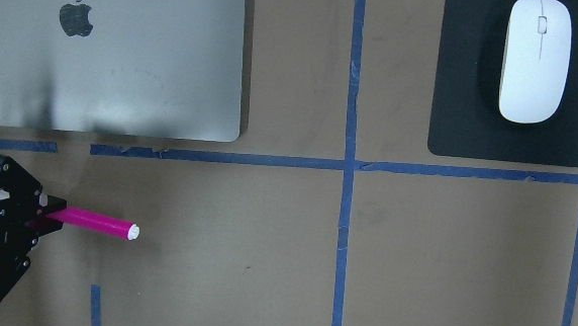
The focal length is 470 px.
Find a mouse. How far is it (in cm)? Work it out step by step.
Location: (535, 60)
Edges: (504, 56), (569, 65)
Span in pixels = sqrt((569 - 504)^2 + (65 - 56)^2) = 66 px
True span ≈ 6.0 cm
Depth = focal length * true span / span in pixels = 470 * 6.0 / 66 = 42.7 cm
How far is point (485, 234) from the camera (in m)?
0.471
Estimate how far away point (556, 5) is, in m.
0.420
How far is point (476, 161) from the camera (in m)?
0.459
